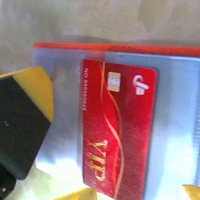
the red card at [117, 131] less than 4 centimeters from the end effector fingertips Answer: no
